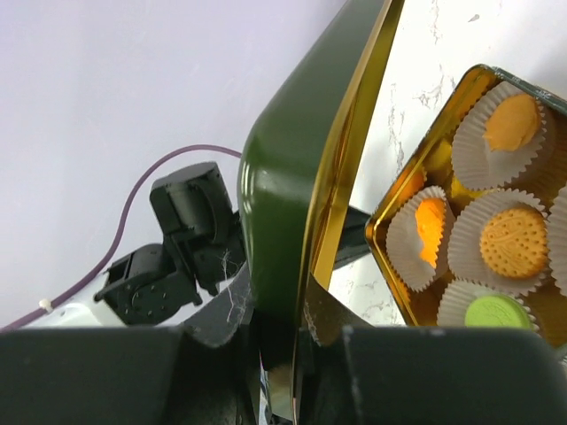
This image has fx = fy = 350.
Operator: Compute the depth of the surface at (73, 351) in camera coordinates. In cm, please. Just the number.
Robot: 3.2
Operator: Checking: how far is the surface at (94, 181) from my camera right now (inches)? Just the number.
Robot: 23.6
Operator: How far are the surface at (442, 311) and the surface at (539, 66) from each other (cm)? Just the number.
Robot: 19.7
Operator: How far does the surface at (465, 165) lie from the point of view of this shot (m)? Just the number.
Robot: 0.270
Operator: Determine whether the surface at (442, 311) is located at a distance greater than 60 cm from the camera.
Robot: No.
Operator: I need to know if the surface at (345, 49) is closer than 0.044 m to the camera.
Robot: No.
